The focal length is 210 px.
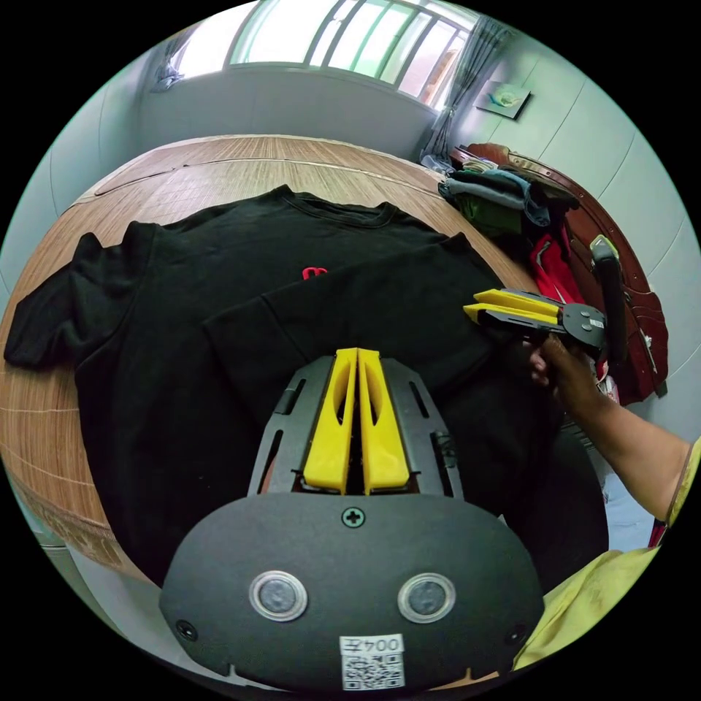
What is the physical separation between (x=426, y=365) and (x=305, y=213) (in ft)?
1.305

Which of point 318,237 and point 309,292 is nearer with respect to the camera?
point 309,292

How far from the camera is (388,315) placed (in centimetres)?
29.9

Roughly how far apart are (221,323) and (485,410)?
38.7cm

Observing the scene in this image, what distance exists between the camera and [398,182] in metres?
0.808

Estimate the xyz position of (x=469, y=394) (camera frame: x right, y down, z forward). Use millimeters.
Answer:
(178, 58, 279)

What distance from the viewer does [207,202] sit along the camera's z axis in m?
0.344

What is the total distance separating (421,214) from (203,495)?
3.005ft

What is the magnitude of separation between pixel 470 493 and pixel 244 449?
0.277 metres

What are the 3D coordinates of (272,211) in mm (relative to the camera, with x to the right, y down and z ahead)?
(-172, -311, 359)

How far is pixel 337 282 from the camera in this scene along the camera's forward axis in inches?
11.57

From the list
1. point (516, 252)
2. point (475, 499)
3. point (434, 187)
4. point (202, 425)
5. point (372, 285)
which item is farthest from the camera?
point (434, 187)

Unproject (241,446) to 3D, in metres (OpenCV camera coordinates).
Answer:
(-0.105, 0.085, 0.166)

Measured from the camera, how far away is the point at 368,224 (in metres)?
0.438

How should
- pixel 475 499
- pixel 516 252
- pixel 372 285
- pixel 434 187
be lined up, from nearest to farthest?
pixel 475 499
pixel 372 285
pixel 516 252
pixel 434 187

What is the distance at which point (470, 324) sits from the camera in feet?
1.162

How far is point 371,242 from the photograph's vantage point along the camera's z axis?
0.399 meters

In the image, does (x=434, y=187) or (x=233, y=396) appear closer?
(x=233, y=396)

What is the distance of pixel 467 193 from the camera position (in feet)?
2.495

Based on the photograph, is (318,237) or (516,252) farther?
(516,252)

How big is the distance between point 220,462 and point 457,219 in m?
1.163

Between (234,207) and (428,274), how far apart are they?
45.0 centimetres

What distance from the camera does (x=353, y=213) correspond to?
1.481 ft
